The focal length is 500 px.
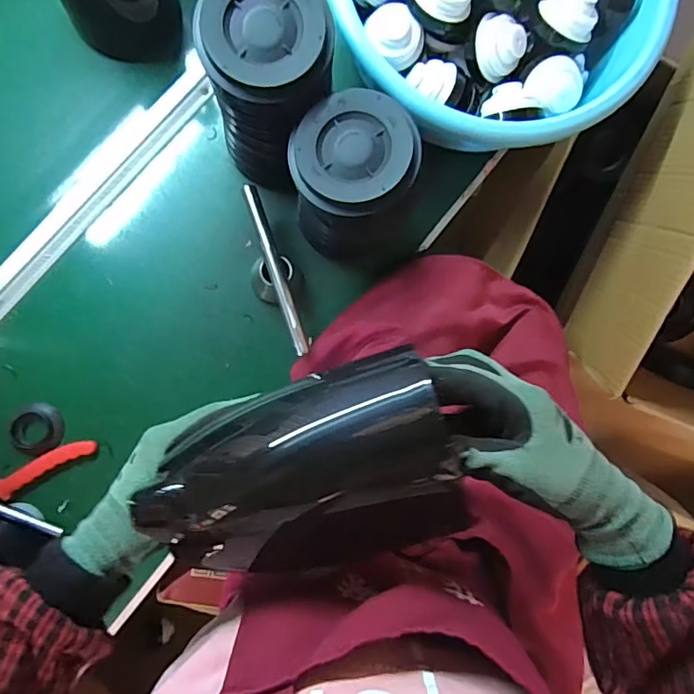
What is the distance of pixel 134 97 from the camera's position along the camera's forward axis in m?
0.614

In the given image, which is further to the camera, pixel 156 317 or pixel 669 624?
pixel 156 317

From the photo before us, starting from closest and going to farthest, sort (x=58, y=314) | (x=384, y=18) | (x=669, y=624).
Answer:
(x=669, y=624)
(x=384, y=18)
(x=58, y=314)

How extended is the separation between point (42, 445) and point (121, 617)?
22.2 centimetres

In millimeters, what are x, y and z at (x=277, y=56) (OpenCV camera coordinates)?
(-61, -253, 433)

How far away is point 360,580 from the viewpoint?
1.171 ft

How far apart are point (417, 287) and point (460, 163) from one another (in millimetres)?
216

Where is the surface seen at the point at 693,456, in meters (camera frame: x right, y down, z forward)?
(0.572, 0.181, 0.820)

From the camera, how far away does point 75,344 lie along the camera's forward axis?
60.1 cm

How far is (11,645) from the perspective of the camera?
302mm

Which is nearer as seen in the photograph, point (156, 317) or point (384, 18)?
point (384, 18)

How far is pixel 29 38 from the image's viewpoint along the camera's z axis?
0.570 m

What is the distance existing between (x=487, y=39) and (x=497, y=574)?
0.559 m

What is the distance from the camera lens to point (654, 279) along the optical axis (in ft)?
1.886

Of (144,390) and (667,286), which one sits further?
(144,390)

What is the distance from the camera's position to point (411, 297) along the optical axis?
0.546m

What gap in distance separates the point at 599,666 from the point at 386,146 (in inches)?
17.99

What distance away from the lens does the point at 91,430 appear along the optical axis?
0.596m

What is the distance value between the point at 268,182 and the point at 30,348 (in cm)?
34.8

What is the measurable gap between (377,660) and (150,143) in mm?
600

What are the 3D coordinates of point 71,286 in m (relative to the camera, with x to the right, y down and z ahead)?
(-0.332, -0.073, 0.599)

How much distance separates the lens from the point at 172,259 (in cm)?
61.9

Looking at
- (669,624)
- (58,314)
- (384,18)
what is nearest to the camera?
(669,624)
